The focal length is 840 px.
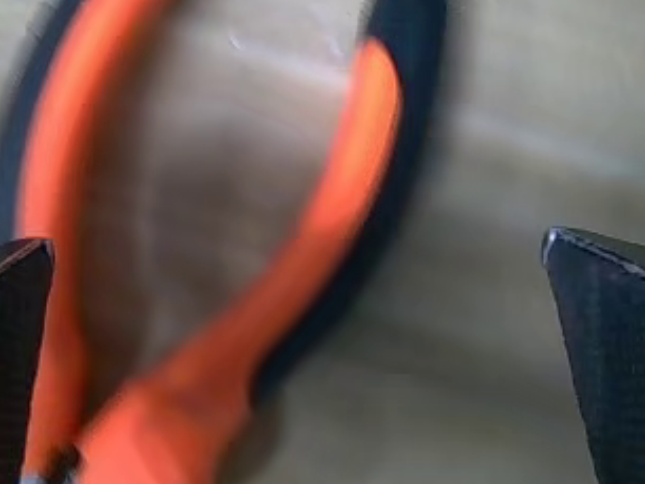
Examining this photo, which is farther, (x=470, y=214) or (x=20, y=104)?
(x=470, y=214)

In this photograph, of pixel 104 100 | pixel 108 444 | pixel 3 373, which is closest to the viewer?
pixel 3 373

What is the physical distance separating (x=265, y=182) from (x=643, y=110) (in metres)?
0.063

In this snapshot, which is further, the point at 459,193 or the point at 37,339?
the point at 459,193

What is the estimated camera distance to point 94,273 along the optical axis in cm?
12.8

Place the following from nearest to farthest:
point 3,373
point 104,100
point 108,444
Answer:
point 3,373 → point 108,444 → point 104,100

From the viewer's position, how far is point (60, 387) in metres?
0.114

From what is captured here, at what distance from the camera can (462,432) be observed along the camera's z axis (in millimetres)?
137

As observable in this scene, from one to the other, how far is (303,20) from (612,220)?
60 mm

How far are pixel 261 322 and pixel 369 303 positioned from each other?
2.3cm

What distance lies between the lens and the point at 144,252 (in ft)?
0.424

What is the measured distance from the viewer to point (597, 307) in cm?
9.6

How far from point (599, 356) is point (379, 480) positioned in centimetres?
5.3

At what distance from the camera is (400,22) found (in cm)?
12.5

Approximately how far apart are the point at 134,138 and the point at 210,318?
0.031m

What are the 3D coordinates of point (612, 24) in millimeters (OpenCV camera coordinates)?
(48, -36, 142)

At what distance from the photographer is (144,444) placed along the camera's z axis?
10.8 centimetres

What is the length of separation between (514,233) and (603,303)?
0.152ft

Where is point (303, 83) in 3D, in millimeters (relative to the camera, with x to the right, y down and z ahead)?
(-3, -26, 135)

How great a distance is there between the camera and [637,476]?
8.7 cm

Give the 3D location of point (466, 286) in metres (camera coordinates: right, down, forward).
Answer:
(0.023, 0.007, 0.138)

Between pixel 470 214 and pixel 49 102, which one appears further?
pixel 470 214

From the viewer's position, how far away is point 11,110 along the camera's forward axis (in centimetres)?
11.7
